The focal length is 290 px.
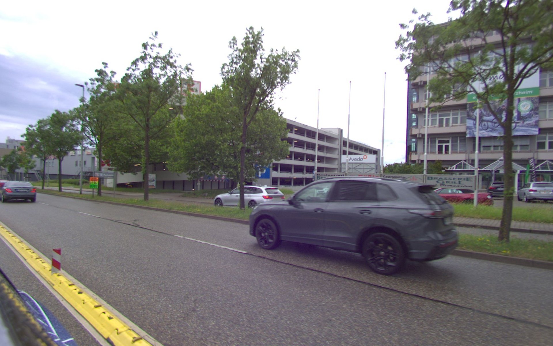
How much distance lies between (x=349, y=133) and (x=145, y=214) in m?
12.8

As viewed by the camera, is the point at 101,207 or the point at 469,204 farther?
the point at 101,207

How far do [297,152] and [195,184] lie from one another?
25989 millimetres

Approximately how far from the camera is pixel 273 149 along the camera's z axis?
3098cm

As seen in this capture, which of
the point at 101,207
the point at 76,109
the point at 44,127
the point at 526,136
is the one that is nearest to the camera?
the point at 101,207

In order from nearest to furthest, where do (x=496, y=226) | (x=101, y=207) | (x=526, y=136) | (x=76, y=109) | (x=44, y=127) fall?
(x=496, y=226)
(x=101, y=207)
(x=76, y=109)
(x=44, y=127)
(x=526, y=136)

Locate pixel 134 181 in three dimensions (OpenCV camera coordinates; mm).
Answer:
(-21805, 1402, 45429)

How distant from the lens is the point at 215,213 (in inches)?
509

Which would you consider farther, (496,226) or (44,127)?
(44,127)

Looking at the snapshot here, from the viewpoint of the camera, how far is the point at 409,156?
161 ft

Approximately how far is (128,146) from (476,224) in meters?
35.6

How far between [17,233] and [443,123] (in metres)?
53.2

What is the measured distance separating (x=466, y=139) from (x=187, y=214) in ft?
155

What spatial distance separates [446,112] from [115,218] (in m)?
50.5

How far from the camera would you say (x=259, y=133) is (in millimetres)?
26646

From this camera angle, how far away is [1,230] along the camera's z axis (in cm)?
791

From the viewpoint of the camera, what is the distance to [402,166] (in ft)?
144

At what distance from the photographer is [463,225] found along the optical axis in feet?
13.2

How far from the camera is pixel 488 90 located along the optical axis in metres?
7.70

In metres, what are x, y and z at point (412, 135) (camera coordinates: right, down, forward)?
(23.74, -6.09, 48.74)

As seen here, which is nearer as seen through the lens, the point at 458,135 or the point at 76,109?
the point at 76,109

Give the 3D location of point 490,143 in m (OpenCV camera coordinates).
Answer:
(32.78, -4.16, 43.10)

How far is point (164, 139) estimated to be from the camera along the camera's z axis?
123 ft
